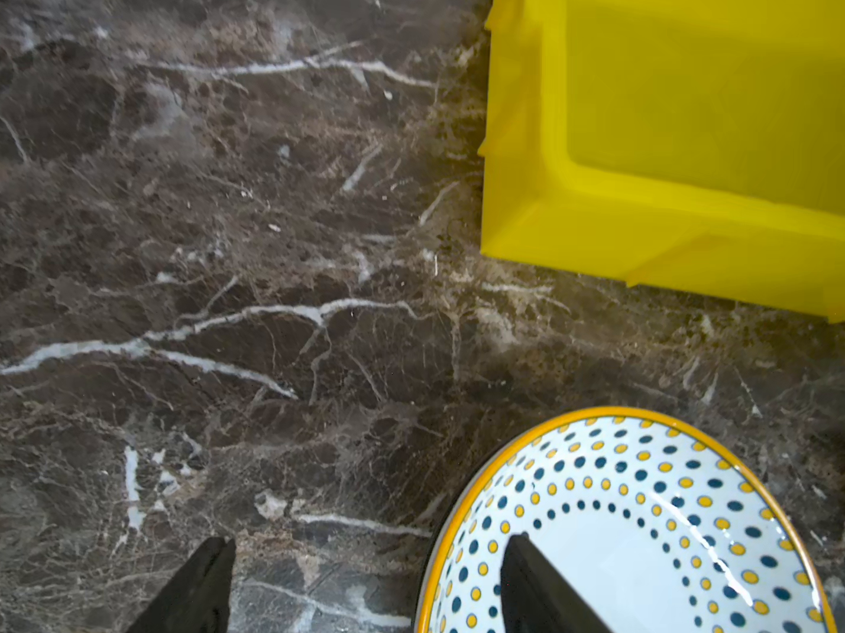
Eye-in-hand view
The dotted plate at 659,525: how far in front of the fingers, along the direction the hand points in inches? 3.3 inches
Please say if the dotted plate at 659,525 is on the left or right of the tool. right
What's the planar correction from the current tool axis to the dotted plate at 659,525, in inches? 6.2 inches right, 3.7 inches down
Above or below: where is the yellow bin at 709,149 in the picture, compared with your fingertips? above
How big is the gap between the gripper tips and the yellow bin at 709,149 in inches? 14.5 inches
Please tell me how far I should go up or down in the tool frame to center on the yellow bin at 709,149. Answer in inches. 2.8 inches up
